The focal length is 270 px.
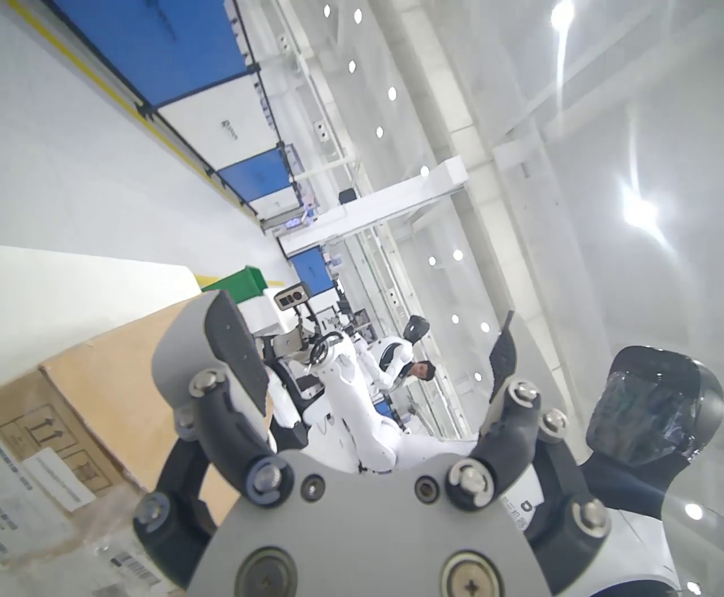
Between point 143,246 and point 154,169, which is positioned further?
point 154,169

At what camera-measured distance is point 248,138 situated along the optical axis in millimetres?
3216

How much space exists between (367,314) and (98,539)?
690.9cm

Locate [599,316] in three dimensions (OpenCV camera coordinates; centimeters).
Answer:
(376.6, 31.0, 427.5)

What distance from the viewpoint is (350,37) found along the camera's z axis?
511.9 centimetres

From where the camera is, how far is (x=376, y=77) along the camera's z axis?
5.134 m

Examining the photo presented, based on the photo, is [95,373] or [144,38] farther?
[144,38]

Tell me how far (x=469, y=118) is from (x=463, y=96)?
0.368m

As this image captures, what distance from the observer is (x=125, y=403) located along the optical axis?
0.201m

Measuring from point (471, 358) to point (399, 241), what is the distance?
11.488ft

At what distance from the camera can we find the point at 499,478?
0.199 feet

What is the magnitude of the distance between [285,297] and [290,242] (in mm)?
5916

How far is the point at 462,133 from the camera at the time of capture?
442.1 cm

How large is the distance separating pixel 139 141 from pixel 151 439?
2.904m

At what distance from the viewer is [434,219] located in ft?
19.993

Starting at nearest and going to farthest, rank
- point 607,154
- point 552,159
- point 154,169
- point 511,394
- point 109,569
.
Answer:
point 511,394
point 109,569
point 154,169
point 607,154
point 552,159

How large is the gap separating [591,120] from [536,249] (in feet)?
6.870

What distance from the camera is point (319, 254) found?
6.507 m

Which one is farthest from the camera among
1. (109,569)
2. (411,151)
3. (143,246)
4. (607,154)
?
(411,151)

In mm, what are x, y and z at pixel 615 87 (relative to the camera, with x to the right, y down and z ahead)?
(2797, -2399, 2744)

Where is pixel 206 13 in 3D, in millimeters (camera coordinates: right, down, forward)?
(-1163, -2014, 1730)

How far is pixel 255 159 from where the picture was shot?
3.662 m

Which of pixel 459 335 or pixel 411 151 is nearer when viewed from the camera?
pixel 411 151
